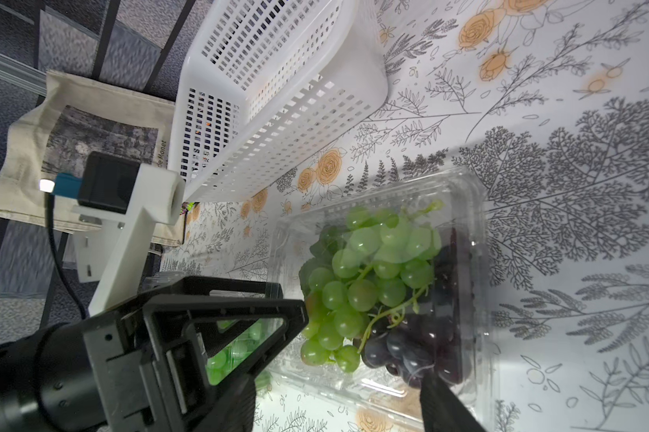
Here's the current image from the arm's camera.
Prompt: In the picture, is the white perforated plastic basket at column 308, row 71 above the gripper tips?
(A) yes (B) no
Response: (A) yes

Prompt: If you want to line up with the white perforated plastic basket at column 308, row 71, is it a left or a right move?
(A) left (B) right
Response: (A) left

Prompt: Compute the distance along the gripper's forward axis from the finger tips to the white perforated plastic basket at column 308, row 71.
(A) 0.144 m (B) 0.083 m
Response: (A) 0.144 m

